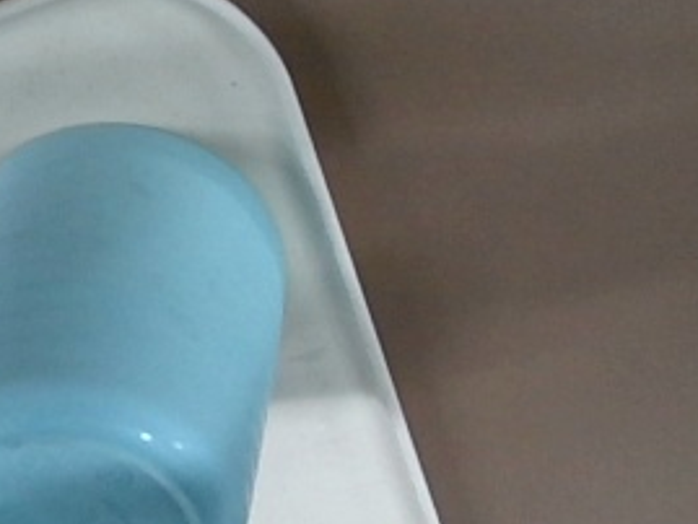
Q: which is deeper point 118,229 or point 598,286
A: point 598,286
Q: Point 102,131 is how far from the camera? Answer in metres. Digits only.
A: 0.204
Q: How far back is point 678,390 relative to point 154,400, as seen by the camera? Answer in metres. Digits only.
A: 0.112
